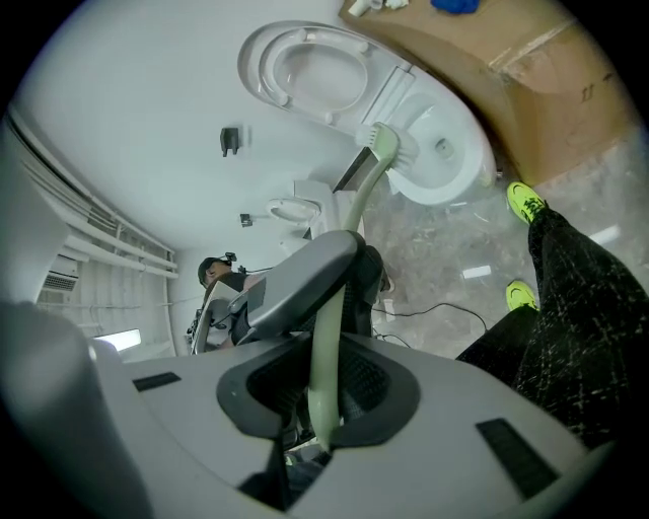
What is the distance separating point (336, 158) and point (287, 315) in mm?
1507

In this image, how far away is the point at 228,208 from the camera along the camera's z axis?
1676mm

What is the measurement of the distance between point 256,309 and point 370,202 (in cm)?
143.0

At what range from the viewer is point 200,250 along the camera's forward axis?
265.3cm

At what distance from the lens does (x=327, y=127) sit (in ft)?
3.01

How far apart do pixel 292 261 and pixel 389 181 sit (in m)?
1.27

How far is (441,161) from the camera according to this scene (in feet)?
1.77

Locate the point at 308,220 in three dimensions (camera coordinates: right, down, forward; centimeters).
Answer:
(-13.4, -37.1, 146.9)

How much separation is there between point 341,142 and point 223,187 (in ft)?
3.94

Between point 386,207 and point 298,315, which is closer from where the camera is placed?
point 298,315

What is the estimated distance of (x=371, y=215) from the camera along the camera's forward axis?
1.33m

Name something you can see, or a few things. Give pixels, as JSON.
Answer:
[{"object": "handle", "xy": [351, 227]}]

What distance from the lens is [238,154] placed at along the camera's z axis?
1.00m

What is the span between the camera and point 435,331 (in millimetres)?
805

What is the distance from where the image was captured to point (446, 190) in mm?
348

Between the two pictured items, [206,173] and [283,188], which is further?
[283,188]

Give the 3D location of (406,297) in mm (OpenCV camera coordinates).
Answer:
(624, 293, 1039)

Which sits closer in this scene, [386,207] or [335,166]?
[386,207]
